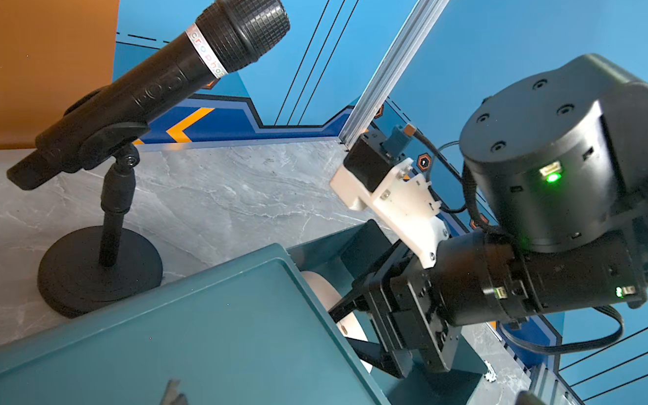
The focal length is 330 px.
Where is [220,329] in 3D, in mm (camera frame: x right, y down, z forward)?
(-58, 68, 190)

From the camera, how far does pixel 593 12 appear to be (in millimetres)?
566

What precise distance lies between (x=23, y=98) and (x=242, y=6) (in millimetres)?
371

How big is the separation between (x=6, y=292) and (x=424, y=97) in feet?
2.594

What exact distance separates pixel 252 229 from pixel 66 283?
0.246 m

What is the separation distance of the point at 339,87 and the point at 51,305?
0.656 m

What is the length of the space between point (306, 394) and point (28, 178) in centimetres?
25.0

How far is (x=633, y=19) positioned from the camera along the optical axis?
530 millimetres

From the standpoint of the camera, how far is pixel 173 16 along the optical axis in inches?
19.10

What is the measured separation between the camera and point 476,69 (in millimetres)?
715

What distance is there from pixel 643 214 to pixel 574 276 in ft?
0.148

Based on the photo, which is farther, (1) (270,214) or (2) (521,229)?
(1) (270,214)

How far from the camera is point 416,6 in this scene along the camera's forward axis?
0.748 m

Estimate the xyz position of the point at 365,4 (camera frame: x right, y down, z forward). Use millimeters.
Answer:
(86, -362, 665)

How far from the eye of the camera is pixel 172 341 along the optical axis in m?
0.174

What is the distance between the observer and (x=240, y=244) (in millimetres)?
523

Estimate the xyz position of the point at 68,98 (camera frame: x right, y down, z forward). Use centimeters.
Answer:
(-33.2, -12.6, 47.7)

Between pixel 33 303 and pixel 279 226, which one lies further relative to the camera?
pixel 279 226

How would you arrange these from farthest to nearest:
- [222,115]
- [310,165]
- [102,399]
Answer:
[310,165]
[222,115]
[102,399]

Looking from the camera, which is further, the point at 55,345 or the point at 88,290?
the point at 88,290

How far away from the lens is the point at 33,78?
17.28 inches

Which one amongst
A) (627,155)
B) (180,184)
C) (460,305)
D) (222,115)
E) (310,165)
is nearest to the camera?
(627,155)

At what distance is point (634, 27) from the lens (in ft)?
1.738
